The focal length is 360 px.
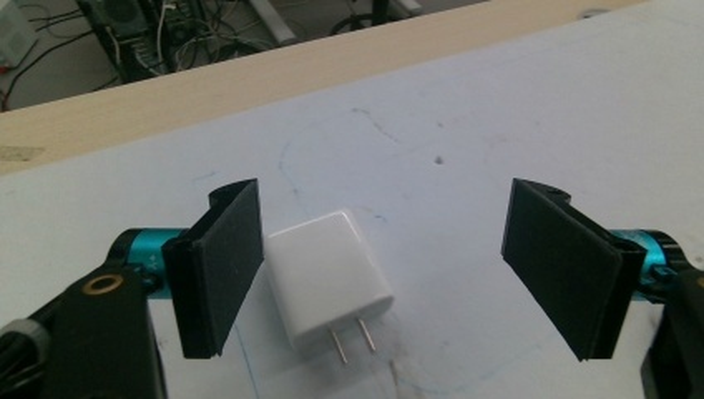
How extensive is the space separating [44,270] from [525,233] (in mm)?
211

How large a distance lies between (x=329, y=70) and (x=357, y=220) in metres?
0.131

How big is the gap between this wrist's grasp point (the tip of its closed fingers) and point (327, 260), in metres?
0.050

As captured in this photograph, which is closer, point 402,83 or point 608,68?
point 402,83

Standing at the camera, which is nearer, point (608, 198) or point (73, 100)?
point (608, 198)

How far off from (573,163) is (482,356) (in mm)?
137

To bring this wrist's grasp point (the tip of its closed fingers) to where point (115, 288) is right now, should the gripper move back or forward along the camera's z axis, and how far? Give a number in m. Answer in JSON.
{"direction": "back", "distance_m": 0.049}

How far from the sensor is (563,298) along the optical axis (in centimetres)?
8.3

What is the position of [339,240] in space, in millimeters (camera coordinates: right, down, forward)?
(-6, 18, 160)

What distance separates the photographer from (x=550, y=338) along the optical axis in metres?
0.164

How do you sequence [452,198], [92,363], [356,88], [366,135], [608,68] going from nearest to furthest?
[92,363] < [452,198] < [366,135] < [356,88] < [608,68]

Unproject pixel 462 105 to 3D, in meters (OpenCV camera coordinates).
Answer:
(0.076, -0.065, 0.248)

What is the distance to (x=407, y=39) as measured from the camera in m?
0.295

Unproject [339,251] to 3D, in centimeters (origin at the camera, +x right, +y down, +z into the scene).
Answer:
(-0.5, 2.3, 15.7)

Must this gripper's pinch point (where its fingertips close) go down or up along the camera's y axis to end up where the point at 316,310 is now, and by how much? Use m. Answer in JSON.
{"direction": "down", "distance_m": 0.036}

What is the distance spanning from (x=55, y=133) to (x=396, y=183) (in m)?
0.218

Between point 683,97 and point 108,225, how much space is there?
0.387m

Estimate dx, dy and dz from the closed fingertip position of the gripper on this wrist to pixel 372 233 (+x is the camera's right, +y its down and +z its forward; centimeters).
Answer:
(0.1, 1.0, 7.7)

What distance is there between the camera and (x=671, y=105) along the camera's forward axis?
0.256 metres

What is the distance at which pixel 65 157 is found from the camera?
215 millimetres

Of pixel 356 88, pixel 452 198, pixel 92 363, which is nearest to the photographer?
pixel 92 363

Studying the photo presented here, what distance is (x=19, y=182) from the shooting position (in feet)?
0.654

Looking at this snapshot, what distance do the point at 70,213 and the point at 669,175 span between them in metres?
0.348

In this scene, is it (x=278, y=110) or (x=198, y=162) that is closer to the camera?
(x=198, y=162)

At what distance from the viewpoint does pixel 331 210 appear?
197 mm

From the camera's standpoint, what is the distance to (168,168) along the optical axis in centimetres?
20.8

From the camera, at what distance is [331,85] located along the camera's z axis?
25.7 cm
